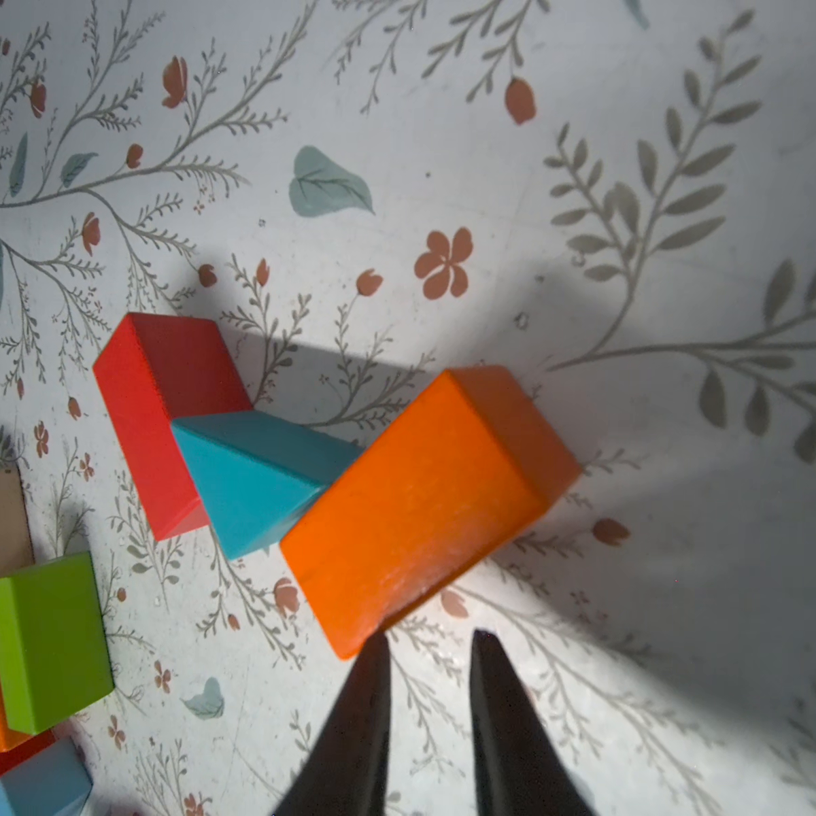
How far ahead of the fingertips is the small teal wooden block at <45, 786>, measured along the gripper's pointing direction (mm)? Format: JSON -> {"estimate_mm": 53}
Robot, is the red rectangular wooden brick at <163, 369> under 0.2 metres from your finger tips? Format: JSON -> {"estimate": true}
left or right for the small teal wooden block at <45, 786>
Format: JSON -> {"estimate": "left"}
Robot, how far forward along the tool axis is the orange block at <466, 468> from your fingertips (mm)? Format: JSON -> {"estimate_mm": 5}
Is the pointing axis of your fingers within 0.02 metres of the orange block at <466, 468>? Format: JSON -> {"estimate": false}
